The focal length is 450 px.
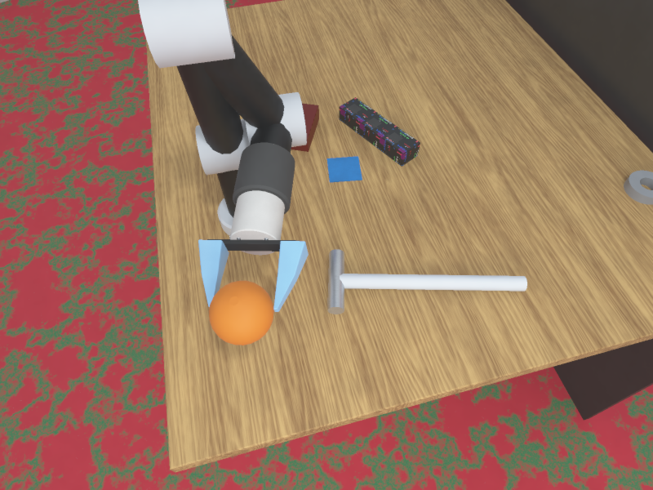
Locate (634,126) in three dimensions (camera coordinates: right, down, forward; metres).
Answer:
(0.679, -0.260, 0.987)

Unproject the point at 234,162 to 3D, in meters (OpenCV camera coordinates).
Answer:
(-0.138, -0.124, 0.673)

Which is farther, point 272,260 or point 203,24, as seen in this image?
point 272,260

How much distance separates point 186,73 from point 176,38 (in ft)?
0.202

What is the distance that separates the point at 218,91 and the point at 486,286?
503 mm

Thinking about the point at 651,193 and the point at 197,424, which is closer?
the point at 197,424

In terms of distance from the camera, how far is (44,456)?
53.97 inches

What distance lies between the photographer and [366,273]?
2.458ft

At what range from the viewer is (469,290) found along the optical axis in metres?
0.741

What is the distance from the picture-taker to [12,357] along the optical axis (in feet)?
5.101

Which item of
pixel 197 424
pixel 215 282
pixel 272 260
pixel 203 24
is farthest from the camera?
pixel 272 260

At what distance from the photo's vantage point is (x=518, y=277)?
735mm

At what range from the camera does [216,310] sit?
0.473 m

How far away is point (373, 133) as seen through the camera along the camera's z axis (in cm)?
92.7

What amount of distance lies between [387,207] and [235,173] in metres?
0.303

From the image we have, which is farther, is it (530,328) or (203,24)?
(530,328)

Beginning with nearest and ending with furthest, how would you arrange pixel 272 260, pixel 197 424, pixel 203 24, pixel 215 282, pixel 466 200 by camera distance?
pixel 203 24 → pixel 215 282 → pixel 197 424 → pixel 272 260 → pixel 466 200

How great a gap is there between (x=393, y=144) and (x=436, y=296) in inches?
12.98

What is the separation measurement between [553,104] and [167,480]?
4.760ft

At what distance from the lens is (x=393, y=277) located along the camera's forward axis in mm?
738

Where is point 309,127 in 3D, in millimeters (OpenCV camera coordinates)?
(-35, -244, 932)

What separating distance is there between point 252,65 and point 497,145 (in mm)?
606

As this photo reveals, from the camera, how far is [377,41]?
46.25 inches
